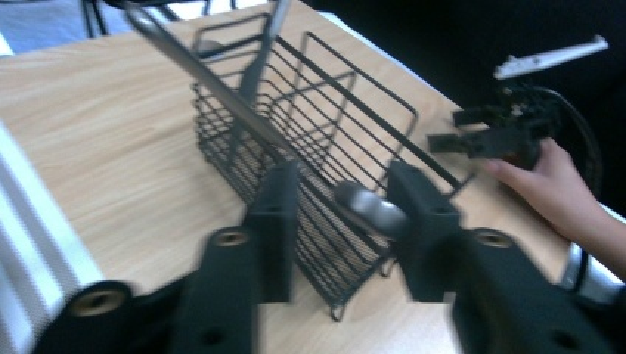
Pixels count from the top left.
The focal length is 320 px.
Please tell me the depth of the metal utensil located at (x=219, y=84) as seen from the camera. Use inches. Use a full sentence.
The metal utensil located at (x=219, y=84) has a depth from the camera of 5 inches.

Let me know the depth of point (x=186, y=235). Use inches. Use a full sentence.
Point (x=186, y=235) has a depth from the camera of 11 inches.

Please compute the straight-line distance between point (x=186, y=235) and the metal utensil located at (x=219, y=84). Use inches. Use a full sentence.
The segment joining point (x=186, y=235) and the metal utensil located at (x=219, y=84) has a length of 7 inches.

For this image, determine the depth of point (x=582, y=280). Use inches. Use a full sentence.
The camera is separated from point (x=582, y=280) by 14 inches.

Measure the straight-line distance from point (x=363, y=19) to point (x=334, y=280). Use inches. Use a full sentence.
In the real scene, point (x=363, y=19) and point (x=334, y=280) are separated by 60 inches, point to point.

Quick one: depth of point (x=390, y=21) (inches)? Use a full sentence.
The distance from the camera to point (x=390, y=21) comes out to 56 inches.

